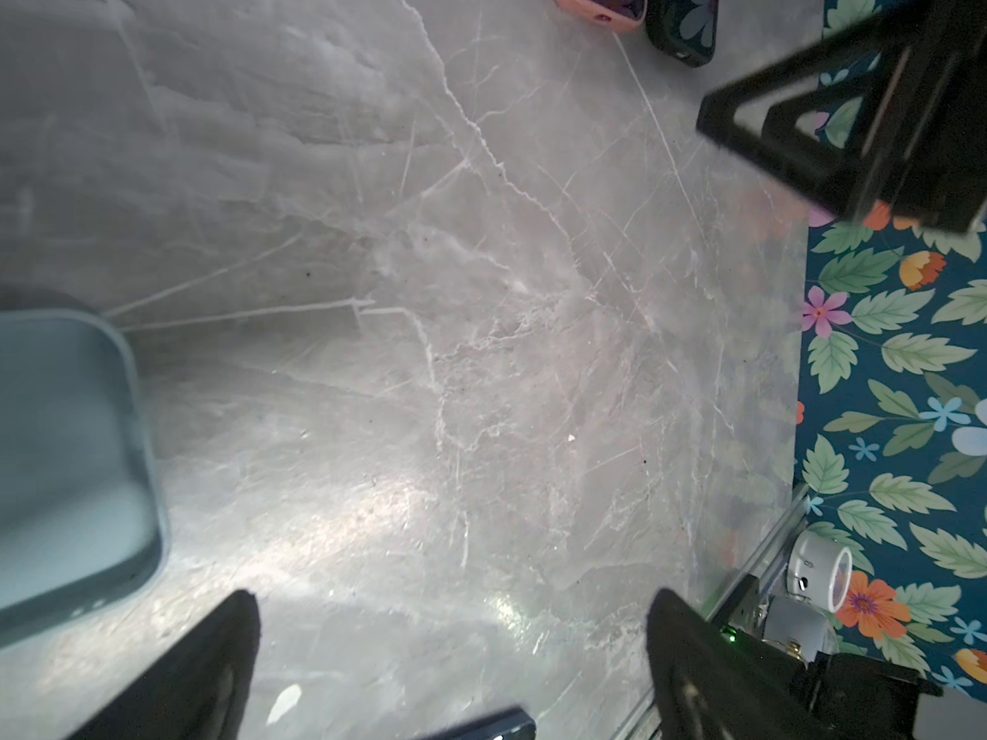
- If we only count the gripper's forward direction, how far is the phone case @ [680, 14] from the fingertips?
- 260 mm
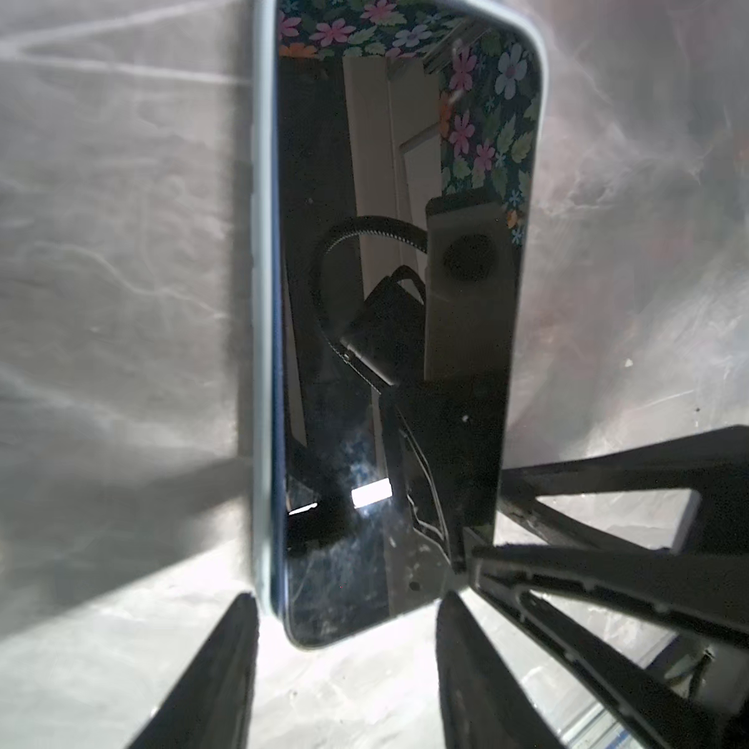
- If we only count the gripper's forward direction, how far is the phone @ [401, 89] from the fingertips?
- 61 mm
